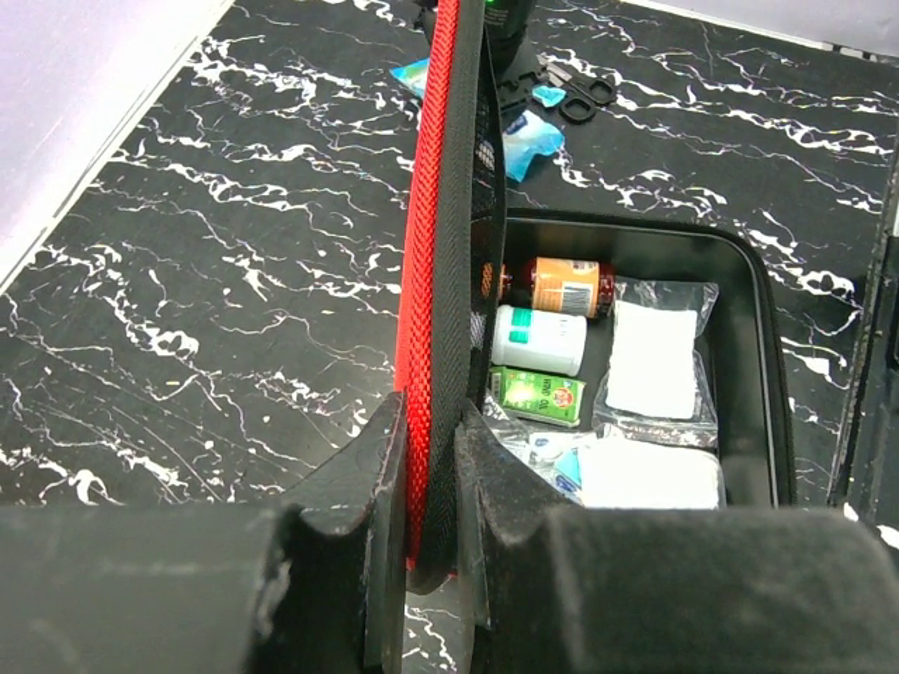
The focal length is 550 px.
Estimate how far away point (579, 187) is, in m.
0.509
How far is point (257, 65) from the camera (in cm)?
58.9
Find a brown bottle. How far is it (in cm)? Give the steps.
Pixel: (548, 284)
Edges: (555, 311), (559, 260)
Size in pixels = √((559 - 555)² + (311 - 260)²) = 51 px
True size ≈ 3.9 cm
Distance = focal length × true size / size in pixels = 550 × 3.9 / 51 = 42.1 cm
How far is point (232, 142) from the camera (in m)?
0.550
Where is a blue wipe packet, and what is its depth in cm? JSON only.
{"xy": [544, 94], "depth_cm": 54.6}
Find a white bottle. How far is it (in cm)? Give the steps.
Pixel: (531, 340)
Edges: (534, 369), (543, 312)
Size in pixels = √((543 - 534)² + (369 - 312)²) = 58 px
True size ≈ 4.2 cm
Distance = focal length × true size / size in pixels = 550 × 4.2 / 58 = 39.8 cm
